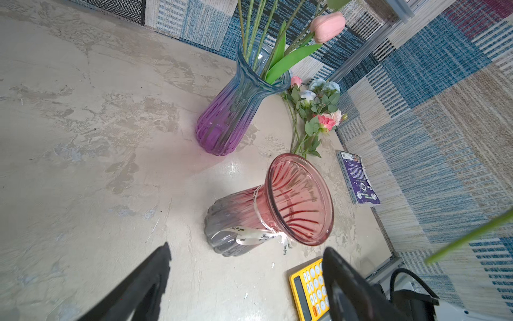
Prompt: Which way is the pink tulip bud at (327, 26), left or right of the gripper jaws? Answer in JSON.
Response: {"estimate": "right"}

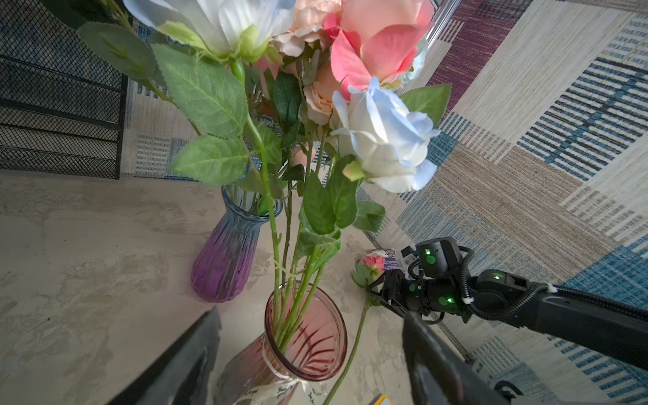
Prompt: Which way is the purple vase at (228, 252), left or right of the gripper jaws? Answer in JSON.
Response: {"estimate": "left"}

